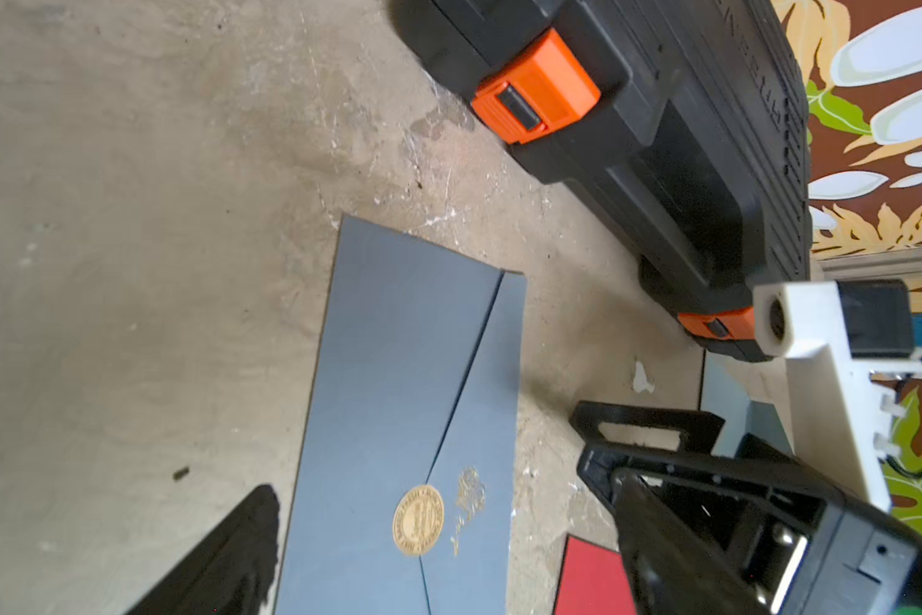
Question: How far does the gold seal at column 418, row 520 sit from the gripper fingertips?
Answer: 94 millimetres

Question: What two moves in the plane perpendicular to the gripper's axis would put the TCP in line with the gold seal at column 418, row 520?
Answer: left 15 millimetres, down 78 millimetres

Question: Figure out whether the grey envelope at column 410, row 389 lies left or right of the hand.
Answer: left

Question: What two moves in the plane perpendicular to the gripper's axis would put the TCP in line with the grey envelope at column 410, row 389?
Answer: left 18 millimetres, down 36 millimetres

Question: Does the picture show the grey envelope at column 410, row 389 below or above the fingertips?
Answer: above

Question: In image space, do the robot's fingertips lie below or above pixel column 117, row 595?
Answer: above

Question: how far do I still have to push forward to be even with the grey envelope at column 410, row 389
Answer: 77 millimetres

